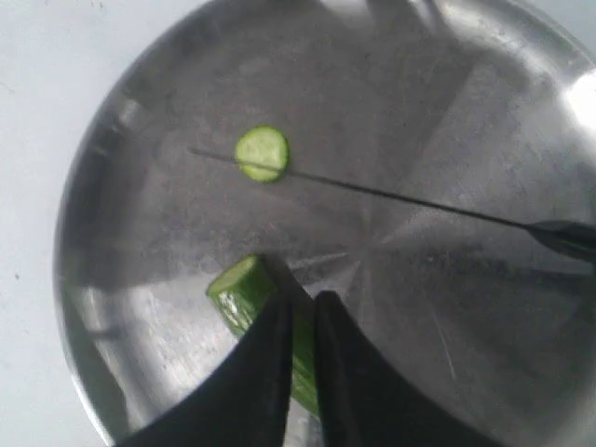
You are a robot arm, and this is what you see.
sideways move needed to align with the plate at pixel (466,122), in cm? 7.4 cm to the right
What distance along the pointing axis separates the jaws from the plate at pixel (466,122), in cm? 10.6 cm
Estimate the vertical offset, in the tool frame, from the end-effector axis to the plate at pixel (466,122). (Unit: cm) 3.3 cm up
